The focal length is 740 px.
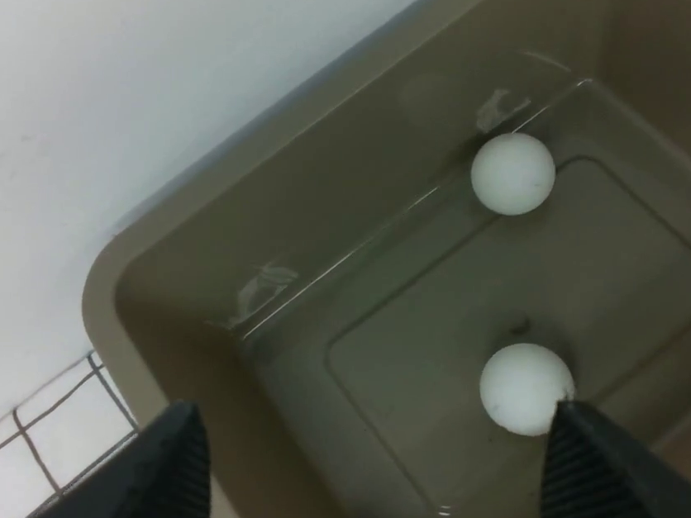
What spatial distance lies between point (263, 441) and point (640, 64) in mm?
259

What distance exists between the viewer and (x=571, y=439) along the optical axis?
103 mm

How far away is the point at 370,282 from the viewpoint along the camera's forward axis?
14.93 inches

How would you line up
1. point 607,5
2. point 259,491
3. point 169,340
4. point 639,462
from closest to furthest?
point 639,462 < point 259,491 < point 169,340 < point 607,5

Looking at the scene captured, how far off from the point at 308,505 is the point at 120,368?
0.328 ft

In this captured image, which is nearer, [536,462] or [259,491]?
[259,491]

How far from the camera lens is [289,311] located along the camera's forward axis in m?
0.381

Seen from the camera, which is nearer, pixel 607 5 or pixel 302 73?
pixel 302 73

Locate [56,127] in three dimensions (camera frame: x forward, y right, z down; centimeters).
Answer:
(26.9, -10.3, -4.7)

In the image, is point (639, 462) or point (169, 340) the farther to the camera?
point (169, 340)

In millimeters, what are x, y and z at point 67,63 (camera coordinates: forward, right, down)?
(252, -92, -65)

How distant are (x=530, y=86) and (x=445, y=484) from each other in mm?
203

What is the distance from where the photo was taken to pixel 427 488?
340 mm

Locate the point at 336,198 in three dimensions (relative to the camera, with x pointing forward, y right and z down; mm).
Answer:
(352, -4, -28)

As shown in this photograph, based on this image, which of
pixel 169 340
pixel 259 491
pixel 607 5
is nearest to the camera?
pixel 259 491

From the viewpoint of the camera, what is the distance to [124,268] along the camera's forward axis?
30.2 centimetres

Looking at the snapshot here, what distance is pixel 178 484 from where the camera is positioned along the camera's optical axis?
0.332ft

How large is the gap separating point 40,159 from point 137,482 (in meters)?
0.215

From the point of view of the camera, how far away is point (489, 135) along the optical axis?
0.393m

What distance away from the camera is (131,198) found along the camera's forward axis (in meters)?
0.322

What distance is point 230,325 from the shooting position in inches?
14.66

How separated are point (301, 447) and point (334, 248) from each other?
0.100 metres

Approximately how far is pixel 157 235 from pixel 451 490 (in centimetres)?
17.3
